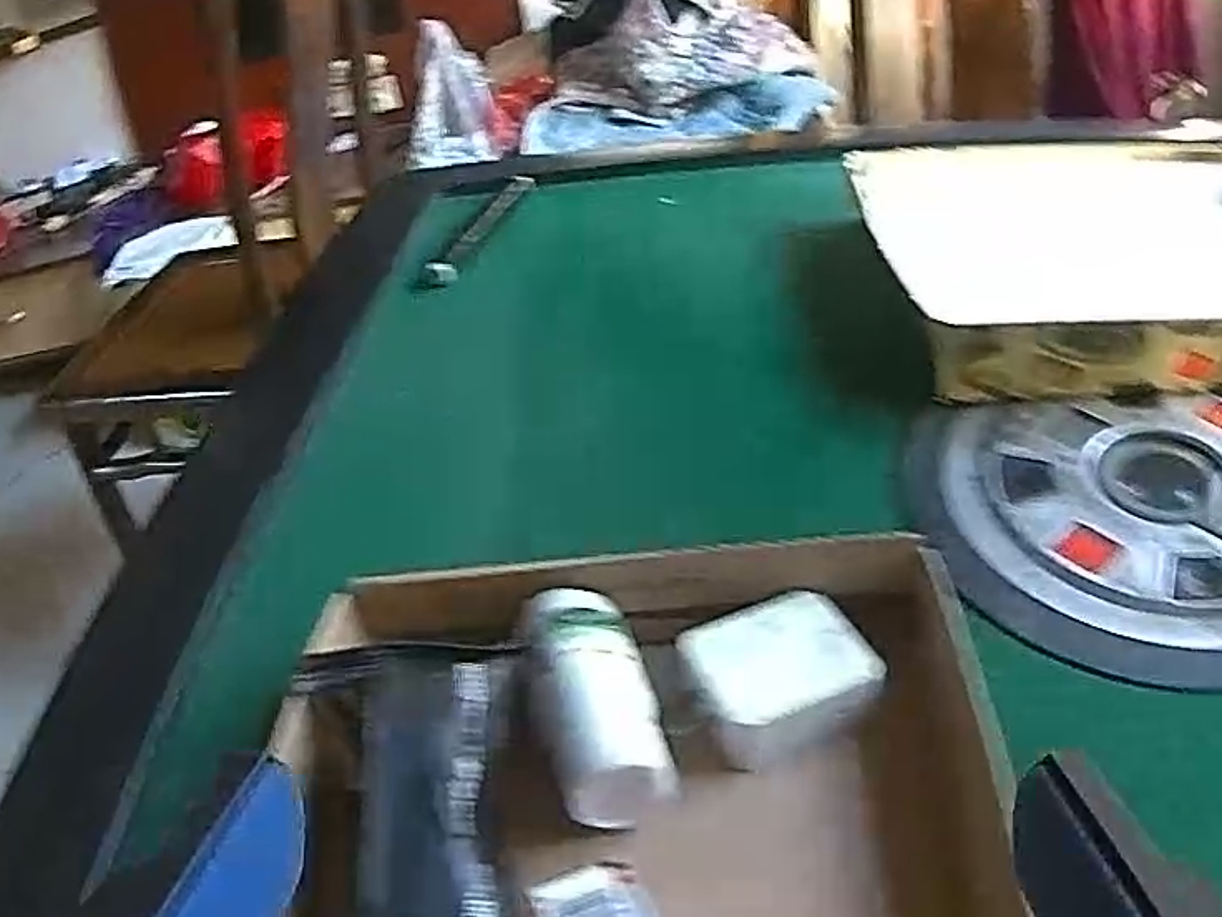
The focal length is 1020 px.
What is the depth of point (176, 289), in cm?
135.5
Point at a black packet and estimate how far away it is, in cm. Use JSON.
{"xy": [417, 829], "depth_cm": 25.5}
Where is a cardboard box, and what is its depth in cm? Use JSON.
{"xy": [973, 696], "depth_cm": 27.2}
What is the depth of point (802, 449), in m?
0.44
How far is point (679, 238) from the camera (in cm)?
62.2
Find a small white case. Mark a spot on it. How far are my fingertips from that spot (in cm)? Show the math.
Where the fingertips would meet: at (658, 750), depth ~ 13.1 cm
Small white case: at (777, 680), depth ~ 30.4 cm
Ahead = object depth - fingertip depth = 30.4 - 13.1 = 17.3 cm
Right of the fingertips ~ 3.6 cm
Down from the fingertips ~ 2.4 cm
Distance = sqrt(ahead**2 + right**2 + down**2) = sqrt(17.3**2 + 3.6**2 + 2.4**2) = 17.8 cm
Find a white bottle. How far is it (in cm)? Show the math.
Location: (600, 713)
Edge pixels: (532, 730), (654, 687)
Span in pixels = sqrt((654 - 532)**2 + (730 - 687)**2) = 129 px
Real span ~ 3.9 cm
Depth = focal length * real span / span in pixels = 1020 * 3.9 / 129 = 30.8 cm
